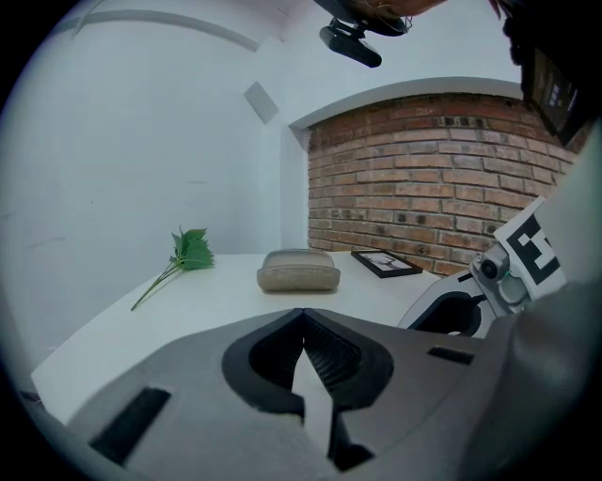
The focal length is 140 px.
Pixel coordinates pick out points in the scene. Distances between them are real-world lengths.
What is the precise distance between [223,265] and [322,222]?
0.57 m

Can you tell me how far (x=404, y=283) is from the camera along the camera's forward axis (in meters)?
0.30

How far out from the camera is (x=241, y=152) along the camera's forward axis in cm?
66.0

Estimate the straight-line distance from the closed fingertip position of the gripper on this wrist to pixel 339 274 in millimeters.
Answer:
163

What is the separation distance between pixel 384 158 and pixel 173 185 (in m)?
0.93

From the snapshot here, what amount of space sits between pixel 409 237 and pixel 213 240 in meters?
0.89

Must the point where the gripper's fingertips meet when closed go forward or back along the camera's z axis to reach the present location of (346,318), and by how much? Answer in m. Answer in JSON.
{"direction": "back", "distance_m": 0.022}

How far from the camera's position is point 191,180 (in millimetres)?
519

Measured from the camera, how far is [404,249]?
52.1 cm

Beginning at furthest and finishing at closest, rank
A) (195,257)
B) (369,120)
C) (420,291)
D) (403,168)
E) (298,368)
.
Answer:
(369,120) > (403,168) > (195,257) > (420,291) > (298,368)

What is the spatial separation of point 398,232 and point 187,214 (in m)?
0.92

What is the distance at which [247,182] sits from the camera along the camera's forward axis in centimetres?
71.9

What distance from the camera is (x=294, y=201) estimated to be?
2.608 ft

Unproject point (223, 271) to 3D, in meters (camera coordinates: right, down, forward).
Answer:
(-0.220, 0.092, 0.369)

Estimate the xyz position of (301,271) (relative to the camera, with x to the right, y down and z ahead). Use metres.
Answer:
(0.001, 0.056, 0.248)

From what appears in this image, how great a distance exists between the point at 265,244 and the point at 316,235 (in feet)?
1.02

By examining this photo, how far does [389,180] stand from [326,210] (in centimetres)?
35.3

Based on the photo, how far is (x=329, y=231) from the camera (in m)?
0.78

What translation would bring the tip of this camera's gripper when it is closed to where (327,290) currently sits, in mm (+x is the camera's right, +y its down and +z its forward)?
(49, 55, 177)

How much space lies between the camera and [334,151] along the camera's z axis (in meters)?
0.68

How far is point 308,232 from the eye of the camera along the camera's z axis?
2.924 ft

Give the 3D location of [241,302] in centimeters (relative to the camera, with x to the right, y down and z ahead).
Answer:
(-11.3, 12.0, 24.4)

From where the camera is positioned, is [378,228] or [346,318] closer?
[346,318]

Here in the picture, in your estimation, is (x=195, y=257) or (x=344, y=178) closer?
(x=195, y=257)

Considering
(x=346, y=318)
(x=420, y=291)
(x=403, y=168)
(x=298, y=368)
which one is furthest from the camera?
(x=403, y=168)

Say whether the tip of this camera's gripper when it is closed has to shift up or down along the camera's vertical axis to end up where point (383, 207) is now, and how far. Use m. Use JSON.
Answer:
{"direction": "up", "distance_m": 0.197}

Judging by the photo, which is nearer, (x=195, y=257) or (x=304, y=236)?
(x=195, y=257)
